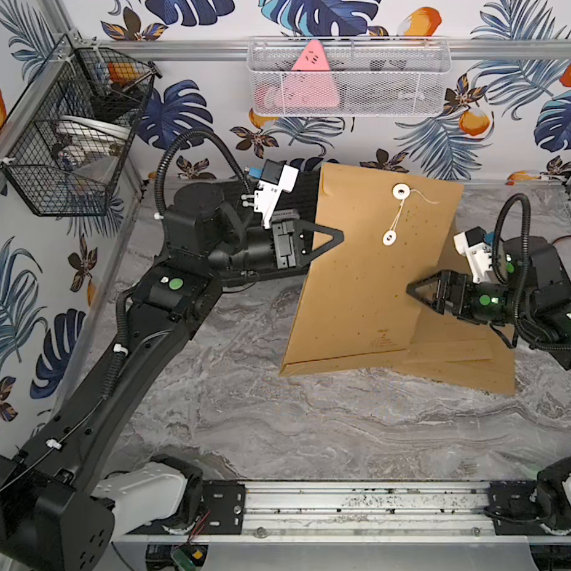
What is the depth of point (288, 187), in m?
0.616
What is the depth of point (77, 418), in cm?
42.5
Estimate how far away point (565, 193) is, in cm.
125.2
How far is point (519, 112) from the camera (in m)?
1.102
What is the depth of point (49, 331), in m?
0.908
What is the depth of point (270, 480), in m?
0.791
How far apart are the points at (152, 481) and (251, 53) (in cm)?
77.1
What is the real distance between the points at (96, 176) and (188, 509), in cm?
57.3
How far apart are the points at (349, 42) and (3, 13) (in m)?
0.615
